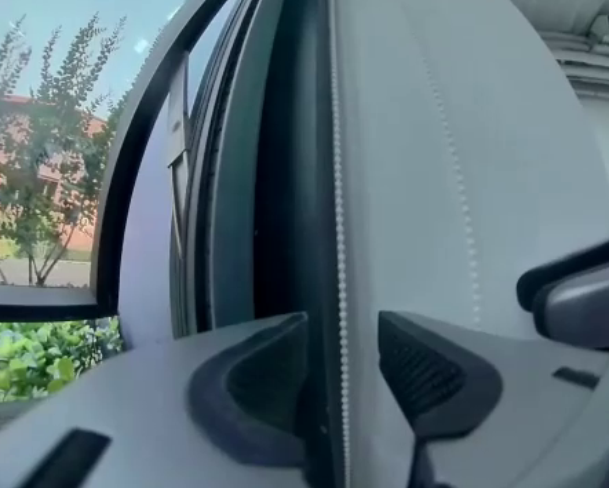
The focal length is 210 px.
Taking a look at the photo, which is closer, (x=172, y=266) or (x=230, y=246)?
(x=230, y=246)

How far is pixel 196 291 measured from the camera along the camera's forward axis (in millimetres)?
108

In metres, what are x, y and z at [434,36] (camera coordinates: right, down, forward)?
(0.119, -0.199, 0.115)

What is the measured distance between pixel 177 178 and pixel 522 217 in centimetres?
27.1

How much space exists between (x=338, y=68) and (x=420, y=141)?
0.402ft

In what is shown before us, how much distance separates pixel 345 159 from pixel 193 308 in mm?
149

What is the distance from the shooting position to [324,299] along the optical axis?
0.434 feet

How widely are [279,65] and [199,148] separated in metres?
0.113

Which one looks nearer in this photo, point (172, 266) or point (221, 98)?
point (221, 98)

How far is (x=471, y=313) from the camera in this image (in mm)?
112

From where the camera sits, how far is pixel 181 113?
0.172m

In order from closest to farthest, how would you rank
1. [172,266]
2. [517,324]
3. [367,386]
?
1. [517,324]
2. [367,386]
3. [172,266]

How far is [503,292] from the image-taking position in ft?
0.333

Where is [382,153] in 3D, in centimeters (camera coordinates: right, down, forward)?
(6.0, -7.0, 14.4)

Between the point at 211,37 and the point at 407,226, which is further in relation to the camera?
the point at 211,37

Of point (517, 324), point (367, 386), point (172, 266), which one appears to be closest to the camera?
point (517, 324)

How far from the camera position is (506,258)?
0.331 ft

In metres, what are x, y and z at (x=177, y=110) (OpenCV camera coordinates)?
(-0.138, -0.131, 0.177)

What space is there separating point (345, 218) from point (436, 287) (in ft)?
0.275

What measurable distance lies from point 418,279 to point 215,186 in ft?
0.459

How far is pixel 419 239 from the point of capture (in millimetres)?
131

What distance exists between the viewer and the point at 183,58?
0.650 feet

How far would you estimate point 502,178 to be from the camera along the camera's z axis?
10.0 centimetres
